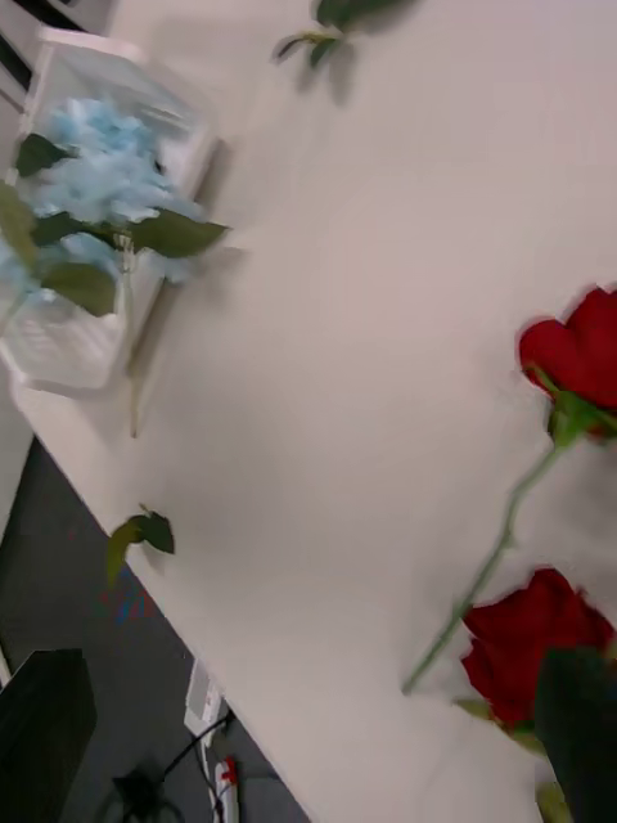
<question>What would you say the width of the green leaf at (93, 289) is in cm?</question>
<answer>about 8.4 cm</answer>
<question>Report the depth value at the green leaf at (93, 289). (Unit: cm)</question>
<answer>about 65.6 cm</answer>
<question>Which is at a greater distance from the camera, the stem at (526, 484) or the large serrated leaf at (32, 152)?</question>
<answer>the large serrated leaf</answer>
